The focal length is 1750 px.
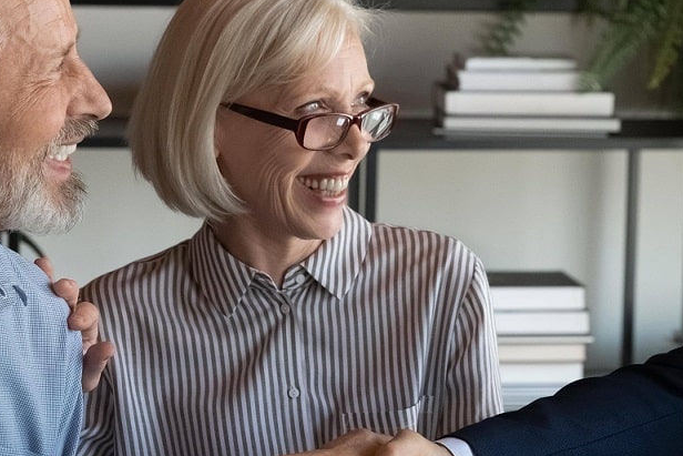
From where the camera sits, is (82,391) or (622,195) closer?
(82,391)

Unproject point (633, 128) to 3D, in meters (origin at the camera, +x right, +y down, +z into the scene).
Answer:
(0.56, -0.19, 3.33)

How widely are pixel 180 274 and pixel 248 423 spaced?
0.69ft

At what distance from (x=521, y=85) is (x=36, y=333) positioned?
1459 millimetres

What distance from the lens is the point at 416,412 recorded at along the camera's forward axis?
211 centimetres

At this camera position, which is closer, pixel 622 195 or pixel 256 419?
pixel 256 419

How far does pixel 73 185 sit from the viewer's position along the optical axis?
197 cm

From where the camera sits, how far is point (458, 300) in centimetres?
212

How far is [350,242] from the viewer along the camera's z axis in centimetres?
214

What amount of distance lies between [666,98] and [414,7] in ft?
1.83

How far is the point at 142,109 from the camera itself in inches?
87.2

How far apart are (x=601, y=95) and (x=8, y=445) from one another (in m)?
1.62

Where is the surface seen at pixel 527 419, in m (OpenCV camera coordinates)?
(0.21, 0.22, 2.00)

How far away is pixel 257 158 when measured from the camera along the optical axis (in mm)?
2118

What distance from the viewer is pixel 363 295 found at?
2121 millimetres

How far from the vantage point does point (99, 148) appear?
10.7 ft

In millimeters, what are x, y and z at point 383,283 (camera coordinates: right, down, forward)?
(51, 67, 2127)

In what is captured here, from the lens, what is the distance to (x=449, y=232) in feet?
11.7

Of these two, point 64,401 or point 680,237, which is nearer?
point 64,401

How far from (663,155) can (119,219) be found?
1109 mm

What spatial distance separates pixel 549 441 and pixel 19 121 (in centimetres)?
68
